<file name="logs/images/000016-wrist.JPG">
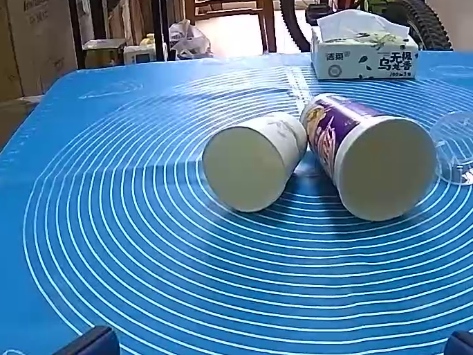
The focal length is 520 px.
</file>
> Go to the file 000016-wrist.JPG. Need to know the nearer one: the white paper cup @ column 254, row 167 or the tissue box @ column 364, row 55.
white paper cup
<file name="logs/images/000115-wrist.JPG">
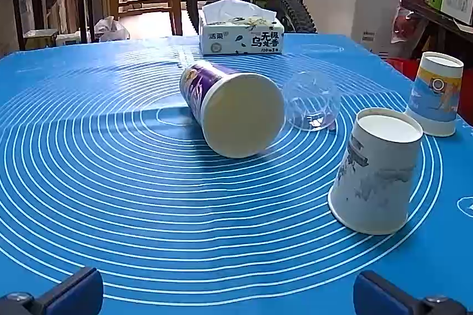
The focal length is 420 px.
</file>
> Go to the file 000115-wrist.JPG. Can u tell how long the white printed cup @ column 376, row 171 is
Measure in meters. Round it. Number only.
0.10
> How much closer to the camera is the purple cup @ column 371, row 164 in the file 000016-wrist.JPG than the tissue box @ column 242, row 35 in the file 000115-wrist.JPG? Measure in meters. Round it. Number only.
0.28
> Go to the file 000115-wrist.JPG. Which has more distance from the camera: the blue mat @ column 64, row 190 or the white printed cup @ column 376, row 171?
blue mat
